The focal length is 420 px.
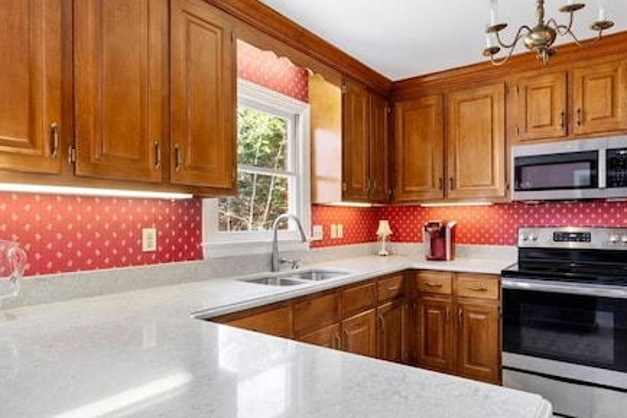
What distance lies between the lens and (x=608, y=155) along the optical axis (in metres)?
2.55

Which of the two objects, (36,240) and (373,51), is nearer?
(36,240)

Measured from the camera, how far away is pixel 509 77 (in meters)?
3.03

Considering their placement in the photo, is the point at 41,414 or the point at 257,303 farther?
the point at 257,303

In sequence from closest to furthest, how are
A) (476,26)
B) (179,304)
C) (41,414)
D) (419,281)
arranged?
(41,414)
(179,304)
(476,26)
(419,281)

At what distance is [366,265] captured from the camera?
3008mm

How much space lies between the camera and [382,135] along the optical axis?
358 cm

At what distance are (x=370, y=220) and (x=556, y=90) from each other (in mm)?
1832

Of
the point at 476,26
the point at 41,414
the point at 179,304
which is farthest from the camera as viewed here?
the point at 476,26

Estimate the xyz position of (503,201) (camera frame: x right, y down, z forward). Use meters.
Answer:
(1.45, -0.05, 3.08)

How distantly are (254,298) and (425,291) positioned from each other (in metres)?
1.61

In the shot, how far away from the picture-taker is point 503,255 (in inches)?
129

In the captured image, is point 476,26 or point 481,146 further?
point 481,146

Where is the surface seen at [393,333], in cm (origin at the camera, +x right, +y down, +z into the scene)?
(58, 88, 289)

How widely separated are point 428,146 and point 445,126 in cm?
21

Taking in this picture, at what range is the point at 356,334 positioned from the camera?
2.51m

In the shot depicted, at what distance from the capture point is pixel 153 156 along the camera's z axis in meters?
1.88

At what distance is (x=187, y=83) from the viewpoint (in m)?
2.02

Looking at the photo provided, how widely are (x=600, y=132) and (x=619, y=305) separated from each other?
1146mm

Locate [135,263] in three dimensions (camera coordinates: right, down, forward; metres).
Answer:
(-0.86, 0.27, 2.12)

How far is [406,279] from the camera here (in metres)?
3.07

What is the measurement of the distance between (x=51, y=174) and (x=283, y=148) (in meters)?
1.77

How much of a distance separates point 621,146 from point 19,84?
3081 mm
